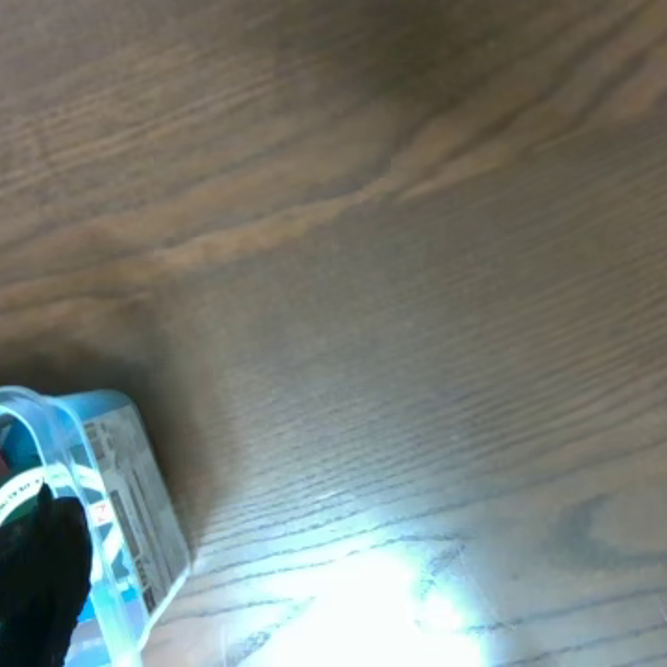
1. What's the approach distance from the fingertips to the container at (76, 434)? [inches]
5.5
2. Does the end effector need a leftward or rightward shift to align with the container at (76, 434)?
left
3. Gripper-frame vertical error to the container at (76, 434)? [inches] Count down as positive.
2.9
